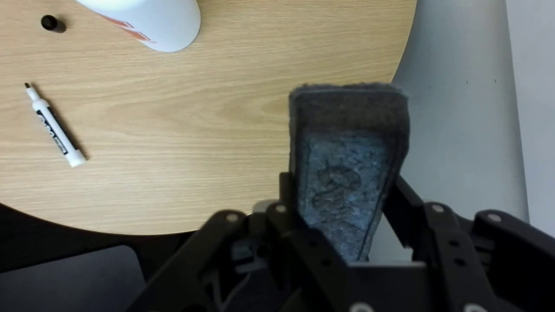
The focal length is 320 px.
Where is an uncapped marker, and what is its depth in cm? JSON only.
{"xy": [54, 127], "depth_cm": 41.2}
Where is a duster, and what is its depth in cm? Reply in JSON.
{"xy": [346, 173], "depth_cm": 13.1}
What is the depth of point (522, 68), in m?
0.362
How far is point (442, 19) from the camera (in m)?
0.488
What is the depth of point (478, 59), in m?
0.431
